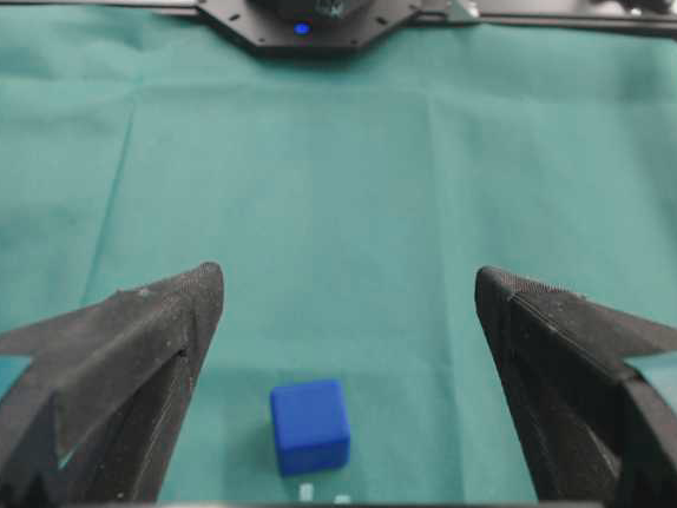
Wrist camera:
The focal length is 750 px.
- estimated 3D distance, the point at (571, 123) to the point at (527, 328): 50.8 cm
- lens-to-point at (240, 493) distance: 41.0 cm
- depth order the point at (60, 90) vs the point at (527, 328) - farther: The point at (60, 90)
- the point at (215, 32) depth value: 64.6 cm
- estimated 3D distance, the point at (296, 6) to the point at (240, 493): 40.2 cm
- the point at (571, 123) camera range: 60.3 cm
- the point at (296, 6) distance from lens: 62.6 cm
